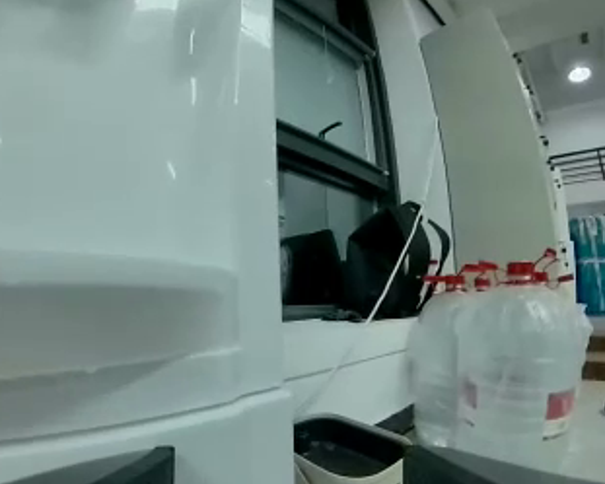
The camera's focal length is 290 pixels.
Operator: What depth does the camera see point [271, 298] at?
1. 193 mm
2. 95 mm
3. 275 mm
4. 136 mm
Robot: 4.
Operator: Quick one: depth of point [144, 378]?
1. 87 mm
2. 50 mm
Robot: 1.
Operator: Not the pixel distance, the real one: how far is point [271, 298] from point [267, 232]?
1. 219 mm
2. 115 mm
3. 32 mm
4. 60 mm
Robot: 3.
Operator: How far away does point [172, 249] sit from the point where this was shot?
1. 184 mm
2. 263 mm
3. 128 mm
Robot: 3.
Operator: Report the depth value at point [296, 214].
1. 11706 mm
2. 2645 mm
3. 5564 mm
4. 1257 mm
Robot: 4.
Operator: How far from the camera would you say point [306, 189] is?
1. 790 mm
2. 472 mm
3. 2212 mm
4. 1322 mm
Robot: 4.
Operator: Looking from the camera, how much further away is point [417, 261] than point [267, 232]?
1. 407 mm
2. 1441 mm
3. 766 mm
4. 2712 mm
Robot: 3.
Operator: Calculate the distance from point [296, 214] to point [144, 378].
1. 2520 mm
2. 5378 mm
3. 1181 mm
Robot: 3.
